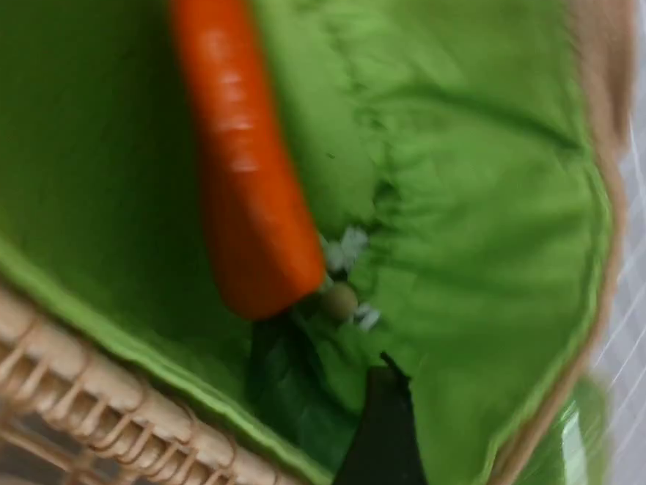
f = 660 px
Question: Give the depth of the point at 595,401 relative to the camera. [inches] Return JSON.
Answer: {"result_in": 20.6}

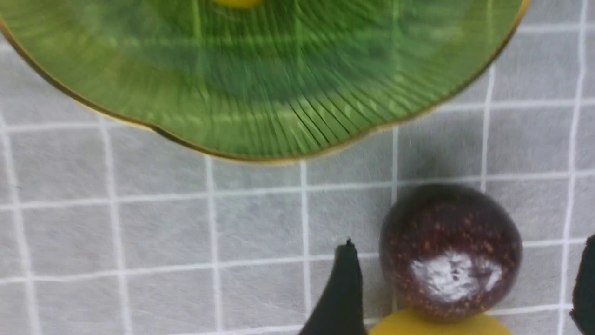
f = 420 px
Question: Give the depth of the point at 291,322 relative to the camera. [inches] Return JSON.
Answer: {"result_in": 9.3}

